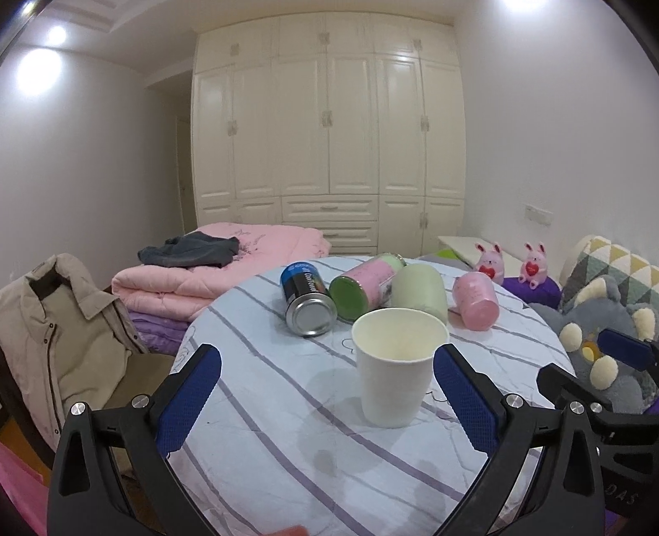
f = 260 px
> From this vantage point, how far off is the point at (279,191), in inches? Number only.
79.5
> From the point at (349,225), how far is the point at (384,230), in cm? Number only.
29.8
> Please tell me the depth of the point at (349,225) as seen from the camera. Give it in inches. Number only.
83.0
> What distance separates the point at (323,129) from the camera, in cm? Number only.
183.1
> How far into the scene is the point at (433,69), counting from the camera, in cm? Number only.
159.0
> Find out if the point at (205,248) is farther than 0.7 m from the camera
yes
